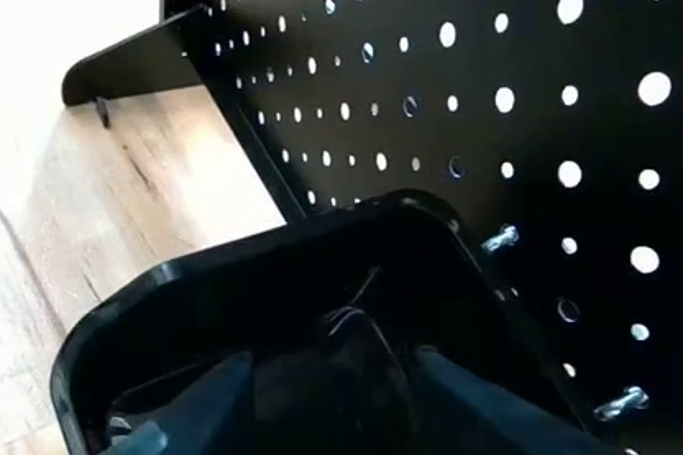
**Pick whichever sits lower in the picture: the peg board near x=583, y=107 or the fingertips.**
The fingertips.

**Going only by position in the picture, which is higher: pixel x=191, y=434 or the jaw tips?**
The jaw tips.

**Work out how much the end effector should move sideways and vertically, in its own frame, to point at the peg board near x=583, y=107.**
Right 55 mm, up 51 mm.

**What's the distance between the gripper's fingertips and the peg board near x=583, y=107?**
80 mm.

